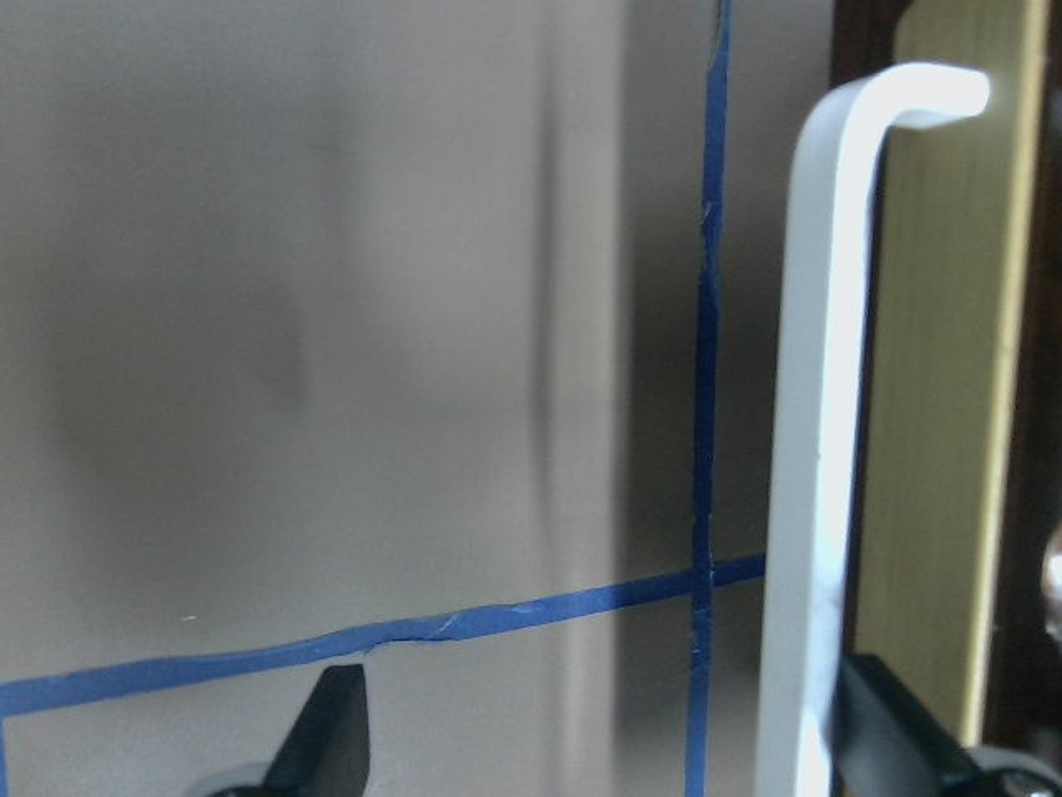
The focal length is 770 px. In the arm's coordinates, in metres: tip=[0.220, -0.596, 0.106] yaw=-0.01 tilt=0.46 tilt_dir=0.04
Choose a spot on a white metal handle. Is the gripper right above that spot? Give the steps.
White metal handle: pixel (908, 95)
Spot straight below the gripper: (430, 549)
Error right in the picture: about 0.040 m
Error up in the picture: about 0.110 m
Picture right, in the arm's axes = (cos(yaw), sin(yaw)) = (cos(-0.01), sin(-0.01)) = (1.000, -0.010)
Picture up, in the arm's axes = (-sin(yaw), cos(yaw)) = (0.010, 1.000)
Move = error right * picture right + error up * picture up = 0.040 * (1.000, -0.010) + 0.110 * (0.010, 1.000) = (0.041, 0.110) m
New position = tip + move = (0.220, -0.596) + (0.041, 0.110) = (0.261, -0.486) m
Distance to move = sqrt(0.041^2 + 0.110^2) = 0.117 m
Lined up (within 0.02 m)? 0.117 >= 0.02, so no
